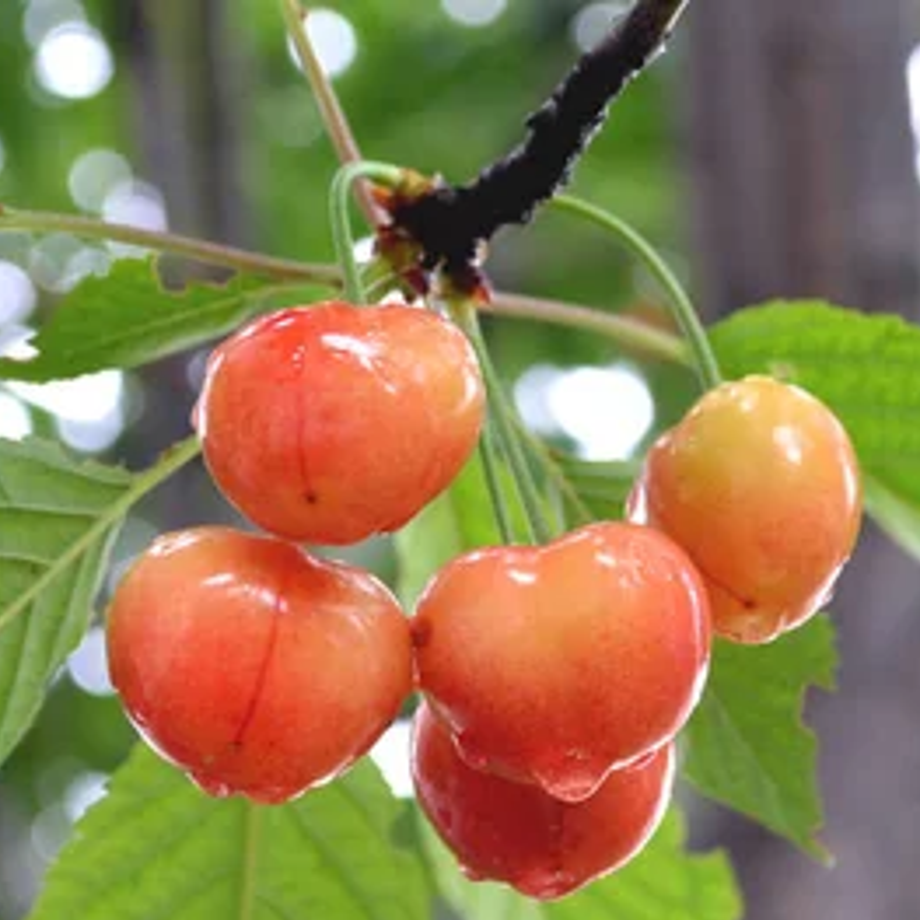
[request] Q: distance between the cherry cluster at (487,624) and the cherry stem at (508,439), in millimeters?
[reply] They're about 33 millimetres apart.
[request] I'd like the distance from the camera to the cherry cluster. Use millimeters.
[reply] 220 millimetres from the camera.
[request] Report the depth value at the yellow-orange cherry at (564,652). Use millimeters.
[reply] Roughly 218 millimetres from the viewpoint.
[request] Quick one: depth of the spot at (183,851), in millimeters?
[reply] 283 millimetres from the camera.
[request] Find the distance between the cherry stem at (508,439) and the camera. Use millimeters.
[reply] I'd say 249 millimetres.
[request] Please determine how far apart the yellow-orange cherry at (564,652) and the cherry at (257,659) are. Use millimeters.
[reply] roughly 22 millimetres
